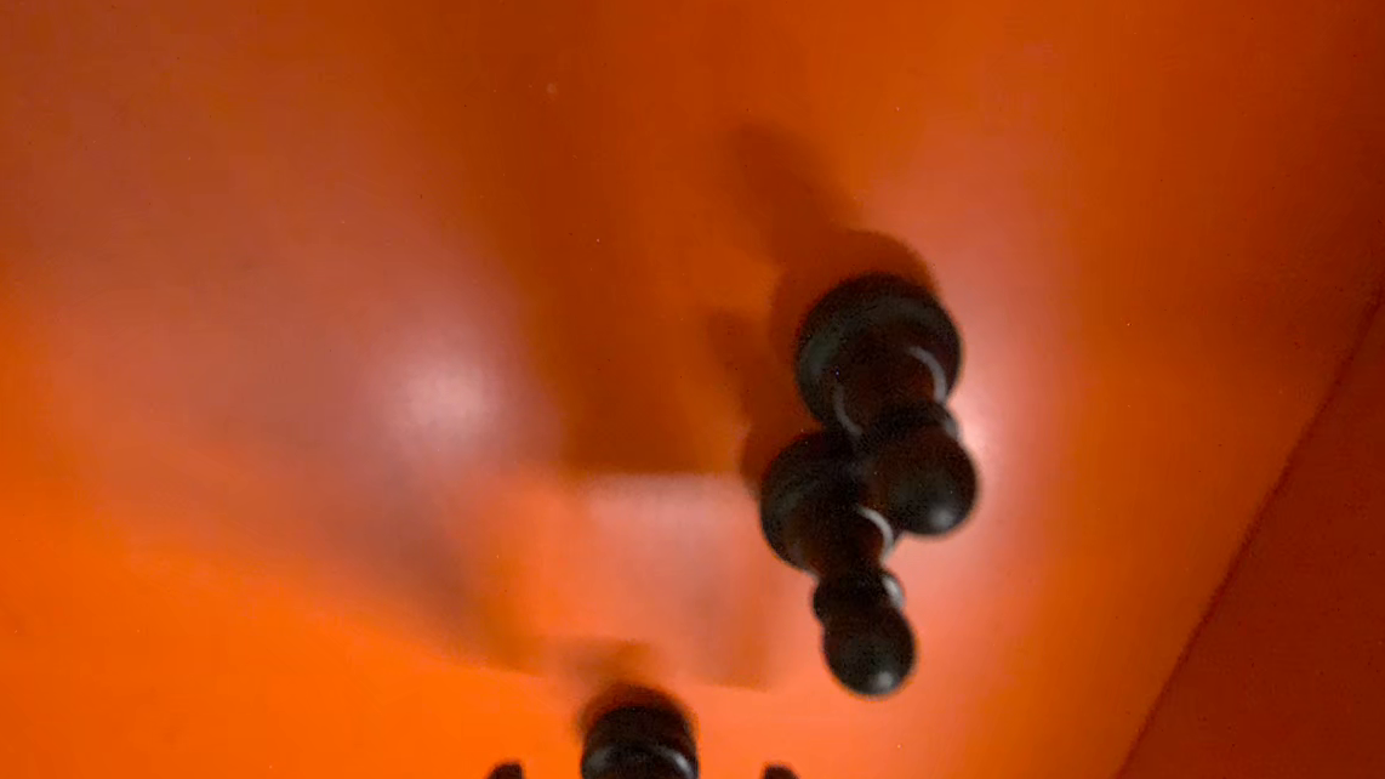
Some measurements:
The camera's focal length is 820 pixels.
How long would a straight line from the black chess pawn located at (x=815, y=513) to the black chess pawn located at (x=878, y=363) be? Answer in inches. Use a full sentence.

The distance of the black chess pawn located at (x=815, y=513) from the black chess pawn located at (x=878, y=363) is about 0.7 in.

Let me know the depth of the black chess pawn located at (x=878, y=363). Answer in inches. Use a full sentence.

From the viewpoint of this photo, the black chess pawn located at (x=878, y=363) is 2.8 in away.

